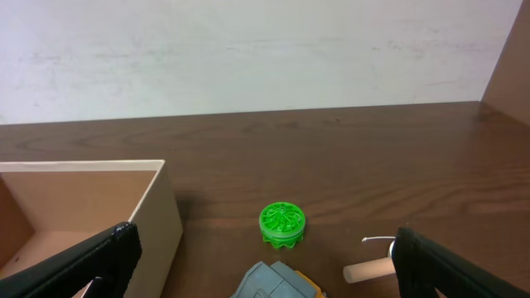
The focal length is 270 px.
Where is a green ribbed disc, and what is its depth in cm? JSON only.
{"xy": [282, 218], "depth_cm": 29.7}
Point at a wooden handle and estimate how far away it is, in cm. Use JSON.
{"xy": [363, 271], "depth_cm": 25.0}
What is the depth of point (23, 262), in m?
0.29
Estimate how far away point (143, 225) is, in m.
0.22
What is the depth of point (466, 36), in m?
0.56
